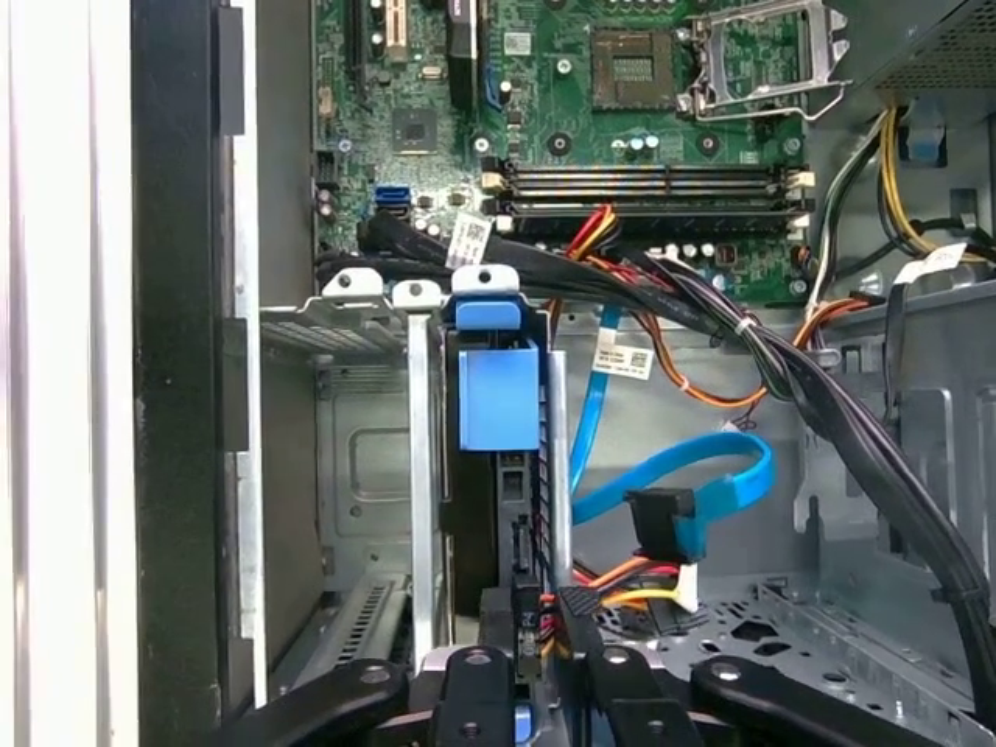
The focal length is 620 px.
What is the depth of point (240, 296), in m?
0.148
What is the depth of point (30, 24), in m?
0.313
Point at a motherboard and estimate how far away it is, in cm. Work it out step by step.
Pixel: (624, 94)
Opposite edges: (315, 152), (803, 152)
Apparent span = 803 − 315 = 488 px
Physical span ≈ 24.3 cm
Distance from the camera = focal length × physical span / apparent span = 620 × 24.3 / 488 = 30.9 cm
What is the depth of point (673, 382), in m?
0.299
